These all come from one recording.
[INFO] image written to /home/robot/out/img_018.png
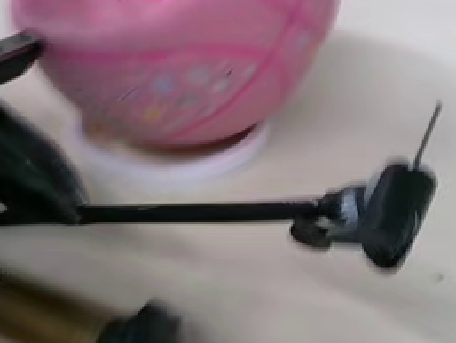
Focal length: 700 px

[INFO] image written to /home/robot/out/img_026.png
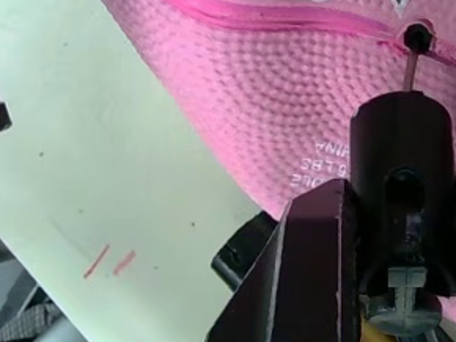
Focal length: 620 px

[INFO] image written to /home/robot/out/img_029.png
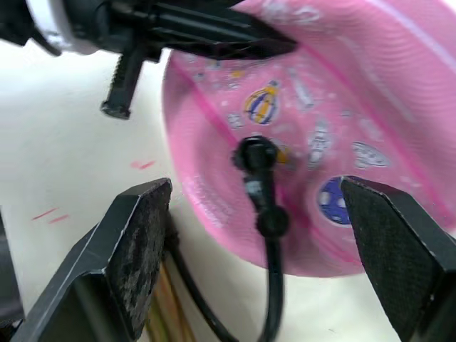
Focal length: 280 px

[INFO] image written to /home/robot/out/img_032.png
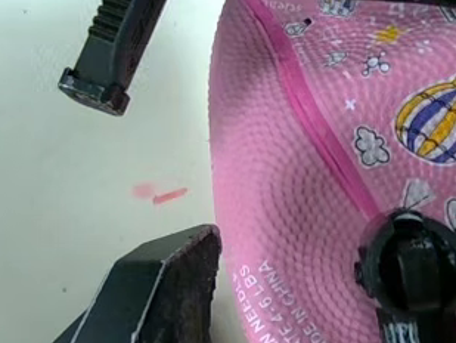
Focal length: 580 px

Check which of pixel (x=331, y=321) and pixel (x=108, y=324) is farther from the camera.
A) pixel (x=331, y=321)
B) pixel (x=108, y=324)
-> A
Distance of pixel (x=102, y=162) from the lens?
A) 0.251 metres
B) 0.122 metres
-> A
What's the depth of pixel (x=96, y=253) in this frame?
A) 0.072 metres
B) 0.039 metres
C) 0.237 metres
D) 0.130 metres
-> C
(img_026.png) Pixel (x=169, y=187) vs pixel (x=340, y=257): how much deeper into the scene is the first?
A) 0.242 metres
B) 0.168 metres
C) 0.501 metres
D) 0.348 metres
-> B
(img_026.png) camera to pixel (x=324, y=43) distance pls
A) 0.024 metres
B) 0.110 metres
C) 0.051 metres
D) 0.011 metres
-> B
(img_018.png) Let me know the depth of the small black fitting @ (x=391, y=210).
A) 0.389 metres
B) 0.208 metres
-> B
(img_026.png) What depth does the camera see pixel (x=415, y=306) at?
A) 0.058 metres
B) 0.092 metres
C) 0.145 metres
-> B
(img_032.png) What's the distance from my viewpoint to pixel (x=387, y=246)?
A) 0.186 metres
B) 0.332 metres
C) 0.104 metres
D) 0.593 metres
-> C
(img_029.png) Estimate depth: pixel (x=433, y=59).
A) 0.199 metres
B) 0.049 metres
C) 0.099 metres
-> C
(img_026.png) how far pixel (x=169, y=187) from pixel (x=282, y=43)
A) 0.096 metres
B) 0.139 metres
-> B
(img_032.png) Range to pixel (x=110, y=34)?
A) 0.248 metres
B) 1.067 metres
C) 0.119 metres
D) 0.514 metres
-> C
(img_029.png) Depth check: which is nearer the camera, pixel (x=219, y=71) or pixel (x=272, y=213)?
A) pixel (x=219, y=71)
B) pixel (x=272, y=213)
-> B
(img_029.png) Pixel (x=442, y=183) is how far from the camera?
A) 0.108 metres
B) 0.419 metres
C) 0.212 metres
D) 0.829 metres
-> A
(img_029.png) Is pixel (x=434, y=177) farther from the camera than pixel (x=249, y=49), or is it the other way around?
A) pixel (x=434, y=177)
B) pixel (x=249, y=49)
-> B
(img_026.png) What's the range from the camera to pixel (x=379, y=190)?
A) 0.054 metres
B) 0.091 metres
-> B
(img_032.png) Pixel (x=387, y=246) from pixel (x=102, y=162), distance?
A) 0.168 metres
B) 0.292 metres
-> A
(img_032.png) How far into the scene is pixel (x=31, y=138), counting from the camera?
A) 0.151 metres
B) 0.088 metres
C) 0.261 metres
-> C
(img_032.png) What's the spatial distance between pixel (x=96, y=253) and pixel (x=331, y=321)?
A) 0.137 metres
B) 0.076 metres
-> A
